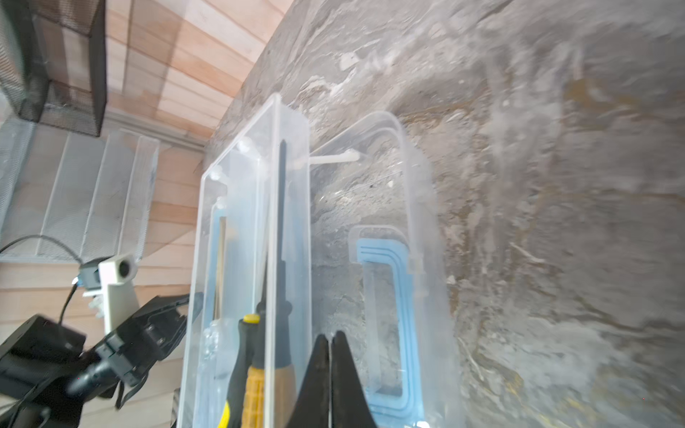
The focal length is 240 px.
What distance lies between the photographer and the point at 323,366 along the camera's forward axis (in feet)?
0.245

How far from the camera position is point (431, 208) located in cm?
18.6

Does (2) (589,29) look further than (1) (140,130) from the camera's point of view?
No

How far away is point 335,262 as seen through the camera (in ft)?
0.829

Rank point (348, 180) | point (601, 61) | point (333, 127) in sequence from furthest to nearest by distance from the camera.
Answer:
point (333, 127)
point (348, 180)
point (601, 61)

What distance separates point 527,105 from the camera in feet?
0.497

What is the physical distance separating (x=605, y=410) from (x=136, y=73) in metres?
0.888

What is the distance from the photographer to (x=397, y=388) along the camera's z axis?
185 millimetres

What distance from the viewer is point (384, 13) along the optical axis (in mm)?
248

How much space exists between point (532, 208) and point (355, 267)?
0.458 feet

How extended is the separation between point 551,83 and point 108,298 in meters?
0.460

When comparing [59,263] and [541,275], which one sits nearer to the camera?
[541,275]

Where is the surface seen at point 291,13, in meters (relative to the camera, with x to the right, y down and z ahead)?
(-0.091, -0.333, 0.417)

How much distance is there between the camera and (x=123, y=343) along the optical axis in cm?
27.0

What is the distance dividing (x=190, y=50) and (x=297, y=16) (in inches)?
11.88

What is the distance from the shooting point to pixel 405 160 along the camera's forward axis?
207mm

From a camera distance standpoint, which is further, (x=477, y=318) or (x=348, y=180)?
(x=348, y=180)

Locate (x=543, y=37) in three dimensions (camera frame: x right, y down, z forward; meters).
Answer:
(0.118, -0.098, 0.150)

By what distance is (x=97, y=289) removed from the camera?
10.96 inches

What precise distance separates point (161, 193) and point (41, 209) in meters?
0.274

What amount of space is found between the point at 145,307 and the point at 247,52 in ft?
1.701

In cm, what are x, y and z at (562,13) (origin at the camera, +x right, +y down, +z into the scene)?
(12.5, -10.7, 14.5)

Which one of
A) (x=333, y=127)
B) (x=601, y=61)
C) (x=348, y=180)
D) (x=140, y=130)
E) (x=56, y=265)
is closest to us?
(x=601, y=61)
